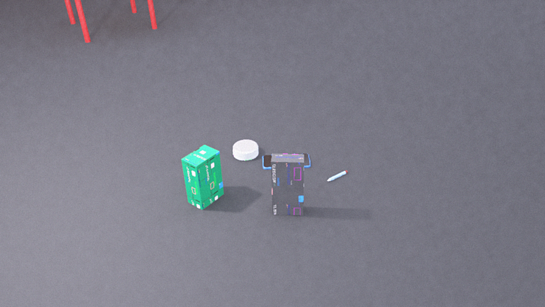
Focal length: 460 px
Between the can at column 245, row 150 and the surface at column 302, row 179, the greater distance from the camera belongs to the can at column 245, row 150.
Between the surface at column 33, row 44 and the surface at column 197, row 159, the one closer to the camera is the surface at column 197, row 159.
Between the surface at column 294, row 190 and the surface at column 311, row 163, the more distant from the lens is the surface at column 311, row 163.
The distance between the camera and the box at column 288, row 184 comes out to 4.1 feet.
